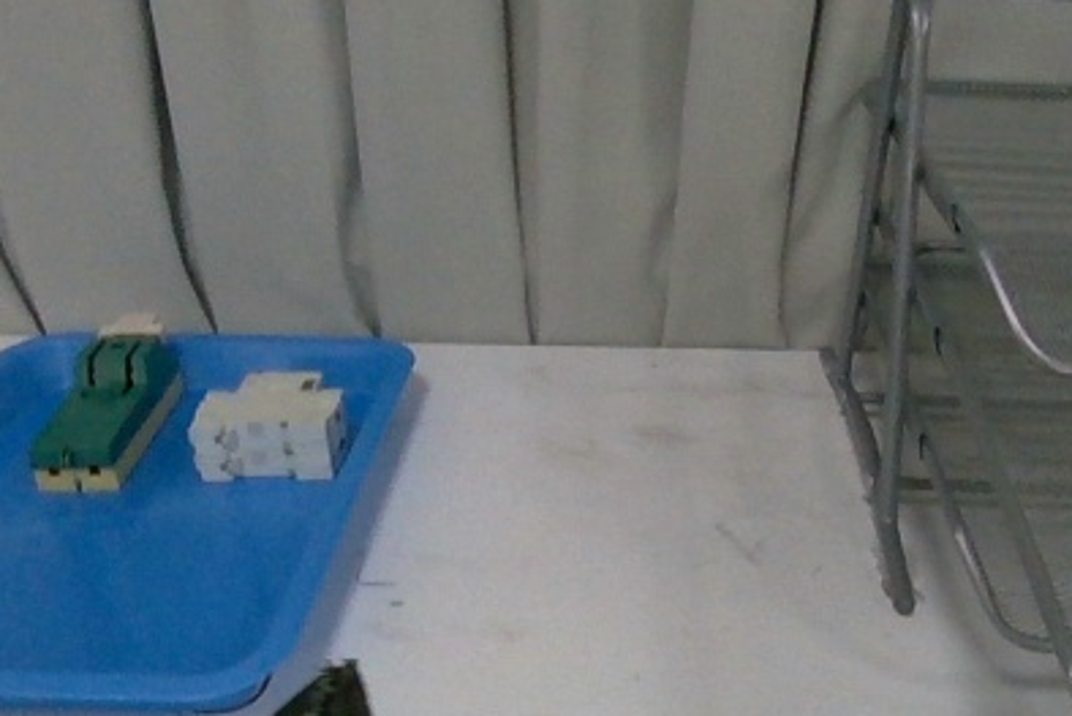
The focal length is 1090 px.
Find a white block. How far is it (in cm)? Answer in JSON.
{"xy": [270, 431], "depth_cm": 57.8}
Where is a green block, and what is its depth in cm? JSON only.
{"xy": [102, 415], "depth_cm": 59.6}
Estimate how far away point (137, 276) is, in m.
0.707
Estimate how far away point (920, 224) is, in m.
0.537
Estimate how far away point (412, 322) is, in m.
0.724
